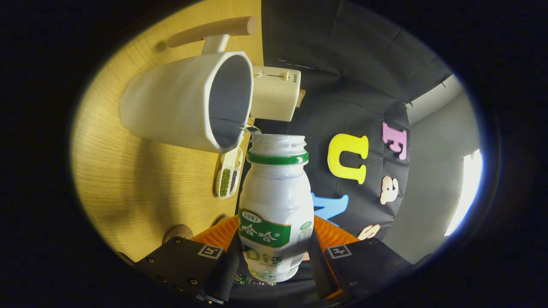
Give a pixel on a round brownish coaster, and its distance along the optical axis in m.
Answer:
(177, 232), 0.170 m

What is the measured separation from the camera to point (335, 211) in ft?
2.50

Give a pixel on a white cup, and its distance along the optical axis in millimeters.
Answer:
(171, 102), 56 millimeters

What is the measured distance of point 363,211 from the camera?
0.78 m

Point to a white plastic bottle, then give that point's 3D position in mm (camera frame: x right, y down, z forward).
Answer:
[275,201], at (-1, 29, 81)

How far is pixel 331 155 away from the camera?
815 mm

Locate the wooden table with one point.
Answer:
(128, 179)

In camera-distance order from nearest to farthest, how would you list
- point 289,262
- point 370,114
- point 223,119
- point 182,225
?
point 289,262, point 223,119, point 182,225, point 370,114

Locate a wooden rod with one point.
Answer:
(212,31)

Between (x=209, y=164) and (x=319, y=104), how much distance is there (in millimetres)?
843

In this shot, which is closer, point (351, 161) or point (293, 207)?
point (293, 207)

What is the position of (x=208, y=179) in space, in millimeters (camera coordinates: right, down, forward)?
(-169, 54, 312)

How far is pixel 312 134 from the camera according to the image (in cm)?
82.0

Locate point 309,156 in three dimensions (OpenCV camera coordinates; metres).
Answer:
(0.184, -0.022, 0.796)

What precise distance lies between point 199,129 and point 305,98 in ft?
3.11

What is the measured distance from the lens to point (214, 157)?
328 mm

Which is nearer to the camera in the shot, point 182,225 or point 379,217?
point 182,225

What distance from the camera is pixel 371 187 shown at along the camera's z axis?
0.82 meters

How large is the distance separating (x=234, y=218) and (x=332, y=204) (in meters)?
0.78

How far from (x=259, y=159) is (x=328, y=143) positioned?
821mm

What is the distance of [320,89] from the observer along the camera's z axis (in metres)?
0.89

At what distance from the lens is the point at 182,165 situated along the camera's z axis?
0.651 feet

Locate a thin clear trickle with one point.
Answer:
(251, 127)
